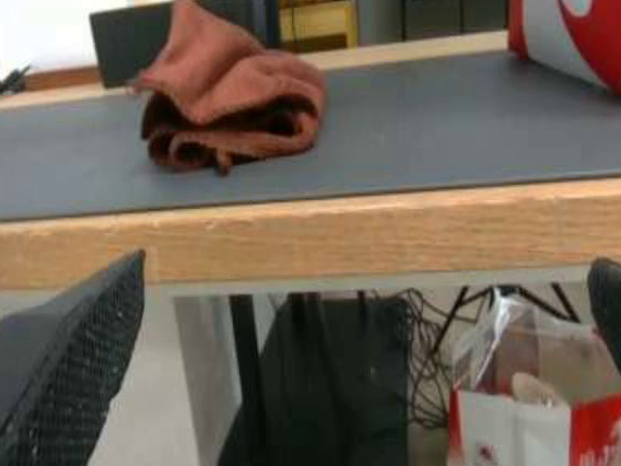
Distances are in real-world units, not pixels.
The Euclidean distance from the spot at pixel (519, 311) to the spot at pixel (212, 214) measures forty-two inches.
The spot at pixel (163, 356) and the spot at pixel (455, 9) are eighty-one inches apart.
Measured from the camera, the spot at pixel (188, 167) sits behind the spot at pixel (212, 214) by two inches.
Looking through the camera, the spot at pixel (253, 451) is about fifty inches away.
In camera coordinates, the spot at pixel (455, 9) has a depth of one hundred one inches.
The image puts the spot at pixel (519, 311) at a depth of forty-six inches.
Taking depth into account, the spot at pixel (253, 451) and the spot at pixel (188, 167) are forty-two inches apart.
The scene depth at the spot at pixel (137, 176) is eleven inches.
